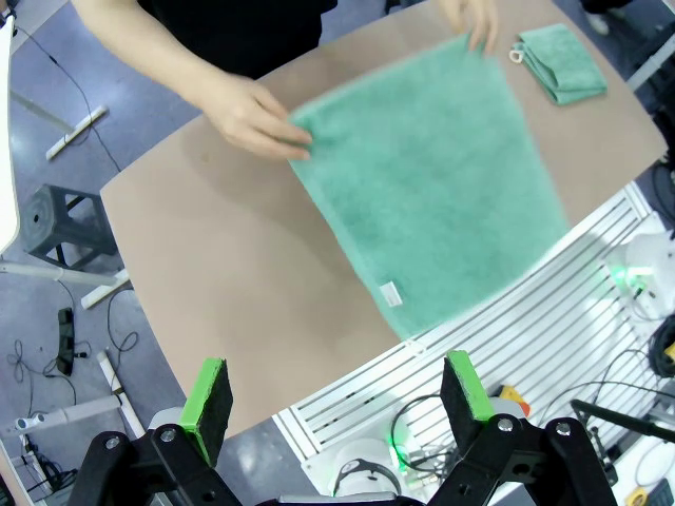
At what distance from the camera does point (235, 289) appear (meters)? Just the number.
0.679

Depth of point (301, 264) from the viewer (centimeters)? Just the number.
67.5

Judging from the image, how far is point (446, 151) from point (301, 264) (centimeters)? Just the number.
31.6

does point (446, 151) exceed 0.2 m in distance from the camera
Yes

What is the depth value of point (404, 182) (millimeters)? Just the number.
514

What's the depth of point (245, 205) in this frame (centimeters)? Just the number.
70.1

